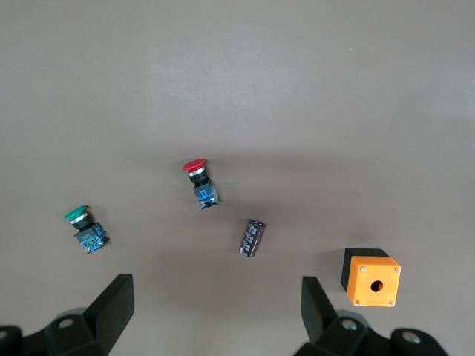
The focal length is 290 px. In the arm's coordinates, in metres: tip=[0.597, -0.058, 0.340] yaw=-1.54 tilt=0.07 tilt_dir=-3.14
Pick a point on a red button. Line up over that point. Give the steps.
Red button: pixel (195, 165)
Spot straight below the gripper: (231, 177)
Offset right in the image ≈ -0.057 m
Offset up in the image ≈ 0.026 m
Image right, in the arm's axes = (cos(yaw), sin(yaw)) = (cos(-1.54), sin(-1.54)) = (0.031, -1.000)
Image up, in the arm's axes = (-sin(yaw), cos(yaw)) = (1.000, 0.031)
Move = offset right × image right + offset up × image up = -0.057 × (0.031, -1.000) + 0.026 × (1.000, 0.031) = (0.024, 0.058) m
Target = tip + move = (0.597, -0.058) + (0.024, 0.058) = (0.621, 0.000) m
Distance to move = √(0.024² + 0.058²) = 0.063 m
Lined up already (within 0.02 m)? 0.063 ≥ 0.02, so no
